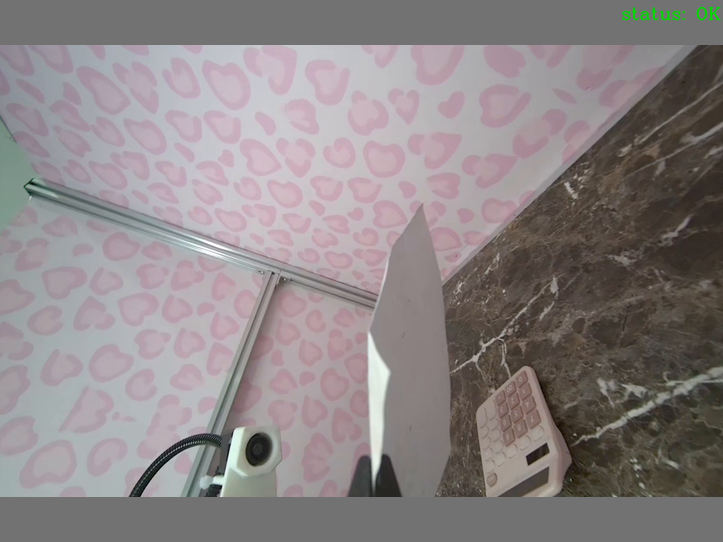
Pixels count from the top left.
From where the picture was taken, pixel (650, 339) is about 0.261 metres away.
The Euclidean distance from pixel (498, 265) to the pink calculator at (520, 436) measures 0.264 metres.
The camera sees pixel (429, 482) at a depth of 0.122 metres.
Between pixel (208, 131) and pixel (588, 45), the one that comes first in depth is pixel (588, 45).
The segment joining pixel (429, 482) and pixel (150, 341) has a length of 0.727 metres.
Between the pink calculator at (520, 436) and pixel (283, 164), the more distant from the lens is pixel (283, 164).
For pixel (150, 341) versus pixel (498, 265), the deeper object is pixel (150, 341).
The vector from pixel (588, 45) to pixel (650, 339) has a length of 0.318 metres.
